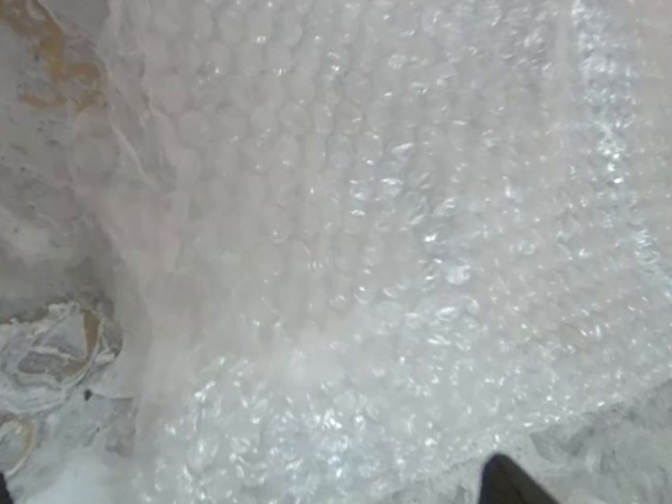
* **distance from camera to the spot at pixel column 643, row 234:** 0.26 m.
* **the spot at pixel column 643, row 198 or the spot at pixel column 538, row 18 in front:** The spot at pixel column 538, row 18.
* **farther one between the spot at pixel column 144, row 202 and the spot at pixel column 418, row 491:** The spot at pixel column 418, row 491.
